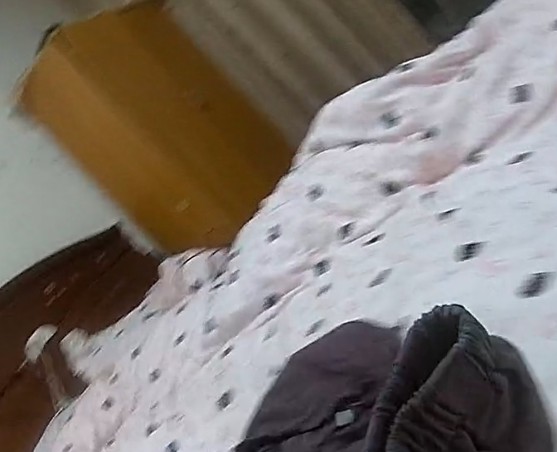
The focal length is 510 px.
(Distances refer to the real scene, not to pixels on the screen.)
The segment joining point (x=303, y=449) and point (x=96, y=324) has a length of one hundred forty-seven centimetres.
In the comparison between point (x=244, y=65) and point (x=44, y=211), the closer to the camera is point (x=44, y=211).
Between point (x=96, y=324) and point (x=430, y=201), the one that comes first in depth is point (x=430, y=201).
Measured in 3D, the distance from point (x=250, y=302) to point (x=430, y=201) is forty-four centimetres.
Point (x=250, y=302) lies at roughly one hundred three centimetres from the camera.
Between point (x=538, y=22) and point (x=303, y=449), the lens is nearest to point (x=303, y=449).
